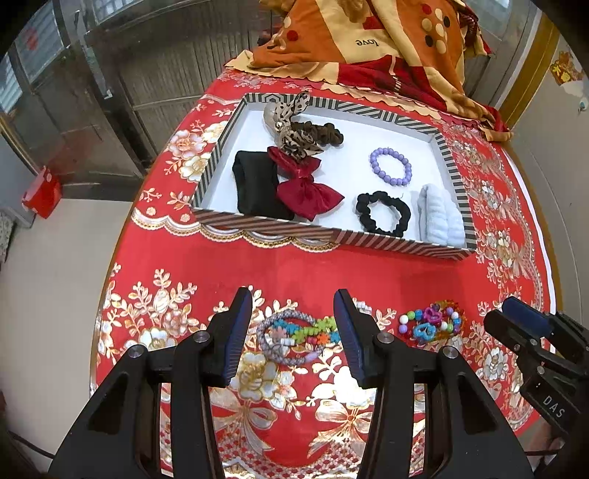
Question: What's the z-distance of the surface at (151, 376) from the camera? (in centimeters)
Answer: Seen from the camera, the surface at (151, 376) lies at a depth of 6.2 centimeters.

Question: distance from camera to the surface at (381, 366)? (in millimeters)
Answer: Seen from the camera, the surface at (381, 366) lies at a depth of 67 millimeters.

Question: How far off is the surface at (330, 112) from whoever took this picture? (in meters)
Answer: The surface at (330, 112) is at a depth of 0.318 meters.

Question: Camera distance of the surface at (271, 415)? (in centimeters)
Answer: In this image, the depth of the surface at (271, 415) is roughly 16.7 centimeters.

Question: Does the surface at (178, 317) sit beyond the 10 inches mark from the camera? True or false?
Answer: false

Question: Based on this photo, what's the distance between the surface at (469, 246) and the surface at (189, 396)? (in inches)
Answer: The actual distance between the surface at (469, 246) and the surface at (189, 396) is close to 11.8 inches.

